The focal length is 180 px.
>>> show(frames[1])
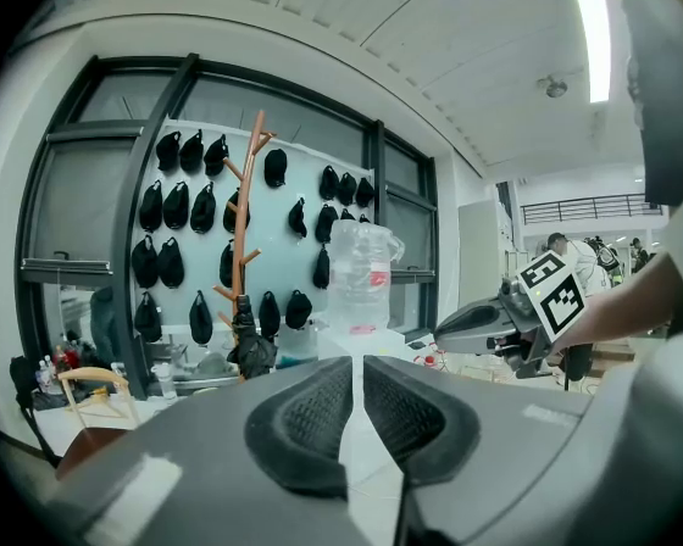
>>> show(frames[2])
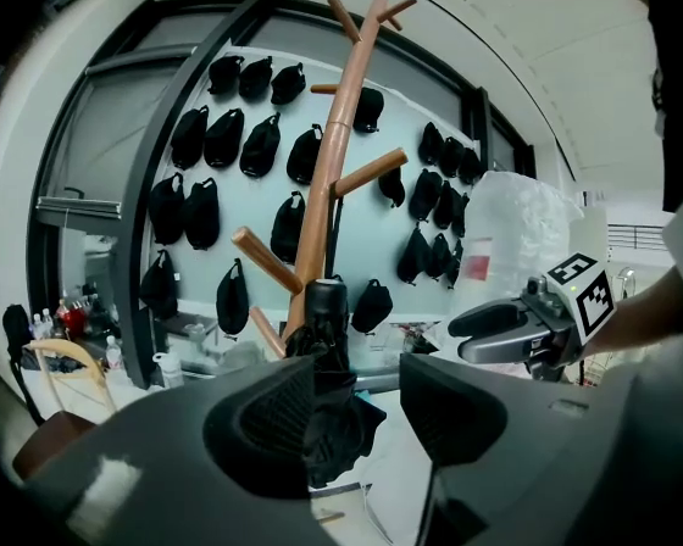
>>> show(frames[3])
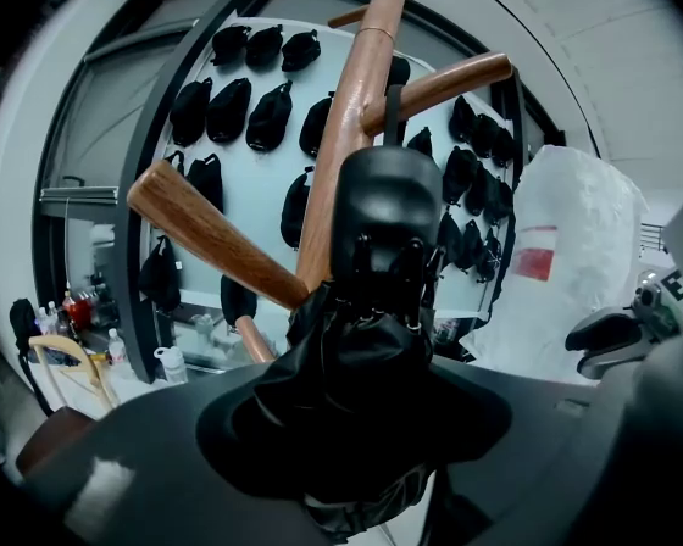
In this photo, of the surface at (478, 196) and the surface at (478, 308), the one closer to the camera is the surface at (478, 196).
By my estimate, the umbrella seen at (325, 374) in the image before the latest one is 0.16 m from the camera.
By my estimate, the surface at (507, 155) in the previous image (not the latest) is 1.18 m from the camera.
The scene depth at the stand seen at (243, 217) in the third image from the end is 0.56 m.
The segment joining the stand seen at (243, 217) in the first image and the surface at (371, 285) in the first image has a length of 0.51 m.
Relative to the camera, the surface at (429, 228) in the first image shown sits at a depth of 1.94 m.
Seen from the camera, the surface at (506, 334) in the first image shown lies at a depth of 0.16 m.
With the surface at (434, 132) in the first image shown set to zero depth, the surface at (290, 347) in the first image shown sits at -0.33 m.
